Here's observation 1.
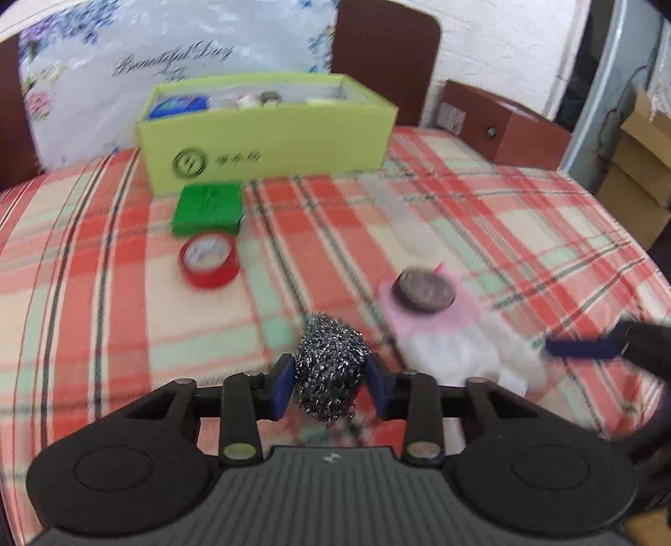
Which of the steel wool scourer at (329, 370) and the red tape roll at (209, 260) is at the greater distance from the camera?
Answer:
The red tape roll
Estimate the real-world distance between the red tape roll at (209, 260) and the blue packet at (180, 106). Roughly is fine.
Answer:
7 in
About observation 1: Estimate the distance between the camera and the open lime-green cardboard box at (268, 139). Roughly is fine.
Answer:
11 in
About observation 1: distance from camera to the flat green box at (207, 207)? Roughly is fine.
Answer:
10 in
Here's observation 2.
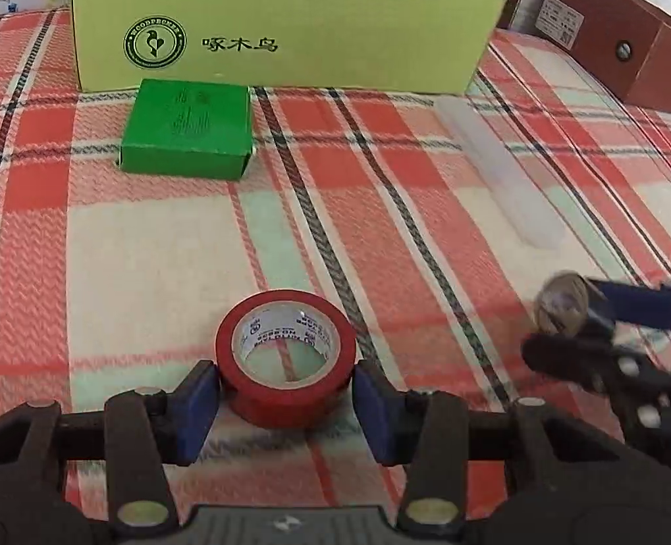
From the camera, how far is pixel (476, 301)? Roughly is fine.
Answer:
9 in
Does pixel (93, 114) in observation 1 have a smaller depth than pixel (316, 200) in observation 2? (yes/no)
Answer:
No
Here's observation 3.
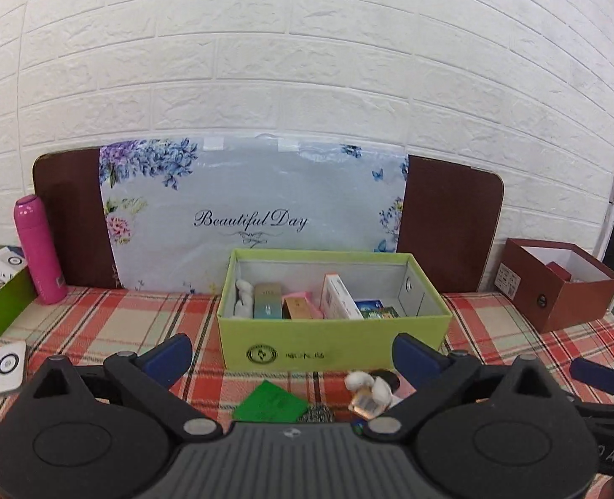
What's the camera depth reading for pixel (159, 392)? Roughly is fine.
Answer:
3 in
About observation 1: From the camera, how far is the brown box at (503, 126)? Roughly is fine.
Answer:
17 in
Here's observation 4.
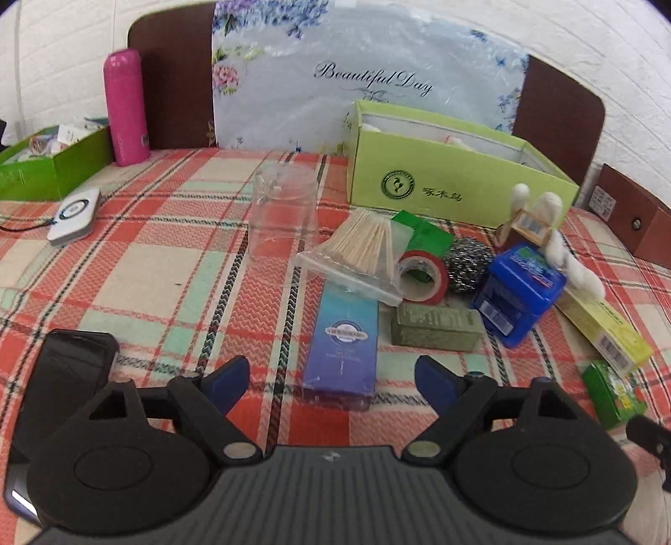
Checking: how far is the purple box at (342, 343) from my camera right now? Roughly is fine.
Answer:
7 in
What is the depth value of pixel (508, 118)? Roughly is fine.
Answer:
16 in
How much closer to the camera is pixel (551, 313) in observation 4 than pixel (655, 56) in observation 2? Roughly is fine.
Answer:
7 in
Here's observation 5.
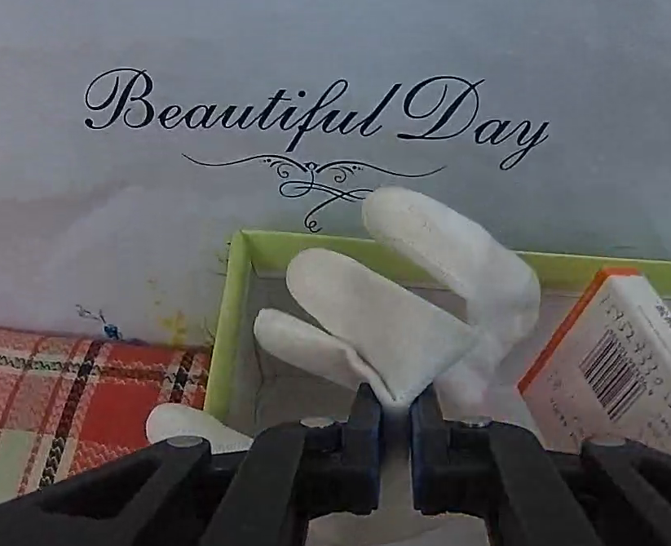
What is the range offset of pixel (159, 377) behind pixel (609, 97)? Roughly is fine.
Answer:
3 in
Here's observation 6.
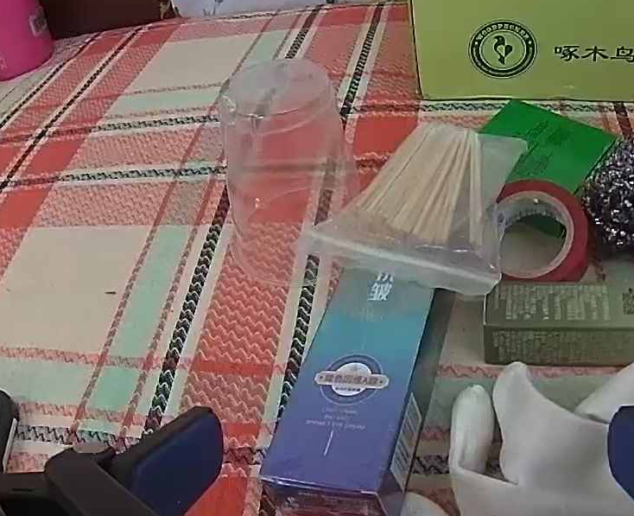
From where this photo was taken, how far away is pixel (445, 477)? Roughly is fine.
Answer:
8 in
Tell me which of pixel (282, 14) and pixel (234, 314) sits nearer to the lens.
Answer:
Pixel (234, 314)
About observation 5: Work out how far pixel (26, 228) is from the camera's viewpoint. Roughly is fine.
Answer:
10 in
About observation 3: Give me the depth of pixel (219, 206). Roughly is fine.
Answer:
18 in
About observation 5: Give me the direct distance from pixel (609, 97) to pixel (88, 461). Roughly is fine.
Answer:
10 in
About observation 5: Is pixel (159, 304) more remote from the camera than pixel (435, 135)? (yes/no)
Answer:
Yes
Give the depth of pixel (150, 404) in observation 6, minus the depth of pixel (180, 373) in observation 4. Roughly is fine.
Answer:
3 in
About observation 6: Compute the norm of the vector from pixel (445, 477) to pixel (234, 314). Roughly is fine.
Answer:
4 in
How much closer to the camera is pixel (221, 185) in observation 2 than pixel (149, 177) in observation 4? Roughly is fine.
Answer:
5 in
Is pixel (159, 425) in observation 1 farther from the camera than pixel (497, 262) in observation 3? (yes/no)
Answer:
No
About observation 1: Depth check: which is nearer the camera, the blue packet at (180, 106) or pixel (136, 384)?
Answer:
Pixel (136, 384)
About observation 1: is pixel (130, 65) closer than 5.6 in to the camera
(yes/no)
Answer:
No
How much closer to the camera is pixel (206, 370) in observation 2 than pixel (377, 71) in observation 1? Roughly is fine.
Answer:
12 in
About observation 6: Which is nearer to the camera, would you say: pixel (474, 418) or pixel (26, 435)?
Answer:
Pixel (474, 418)
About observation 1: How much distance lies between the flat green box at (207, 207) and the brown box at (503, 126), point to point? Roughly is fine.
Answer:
19 in
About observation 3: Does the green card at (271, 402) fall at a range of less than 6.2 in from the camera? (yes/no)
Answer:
No
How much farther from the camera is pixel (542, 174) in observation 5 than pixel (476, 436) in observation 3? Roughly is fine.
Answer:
7 in
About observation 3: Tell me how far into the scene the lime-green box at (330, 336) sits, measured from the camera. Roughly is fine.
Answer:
13 in
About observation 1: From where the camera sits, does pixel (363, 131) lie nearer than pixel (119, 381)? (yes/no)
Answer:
No
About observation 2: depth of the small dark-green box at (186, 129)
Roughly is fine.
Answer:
9 in
